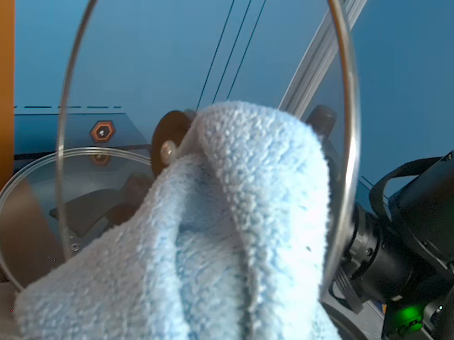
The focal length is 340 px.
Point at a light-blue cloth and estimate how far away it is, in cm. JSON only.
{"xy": [180, 333], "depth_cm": 6.8}
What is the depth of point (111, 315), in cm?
7.2
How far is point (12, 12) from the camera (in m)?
0.391
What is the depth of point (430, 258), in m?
0.214
